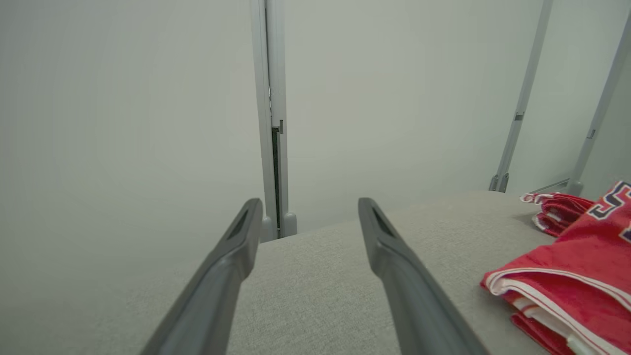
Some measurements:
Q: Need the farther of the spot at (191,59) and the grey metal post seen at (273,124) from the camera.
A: the grey metal post seen at (273,124)
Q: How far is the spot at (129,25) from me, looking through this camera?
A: approx. 42.4 cm
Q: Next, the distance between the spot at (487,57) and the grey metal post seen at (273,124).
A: approx. 78.6 cm
